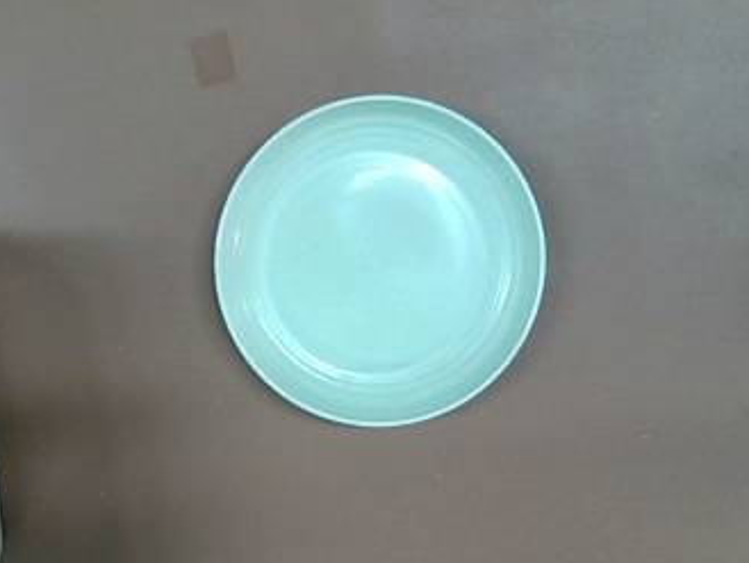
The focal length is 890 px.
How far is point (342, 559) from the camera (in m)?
0.59
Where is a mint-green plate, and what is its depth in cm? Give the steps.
Position in the image: (381, 238)
Edge pixels: (215, 260), (545, 260)
Size in the image = 545 - 215 = 330 px
True size ~ 20.0 cm
Distance from the camera = focal length * true size / size in the image = 890 * 20.0 / 330 = 53.9 cm
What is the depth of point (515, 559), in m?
0.58
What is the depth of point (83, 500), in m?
0.59
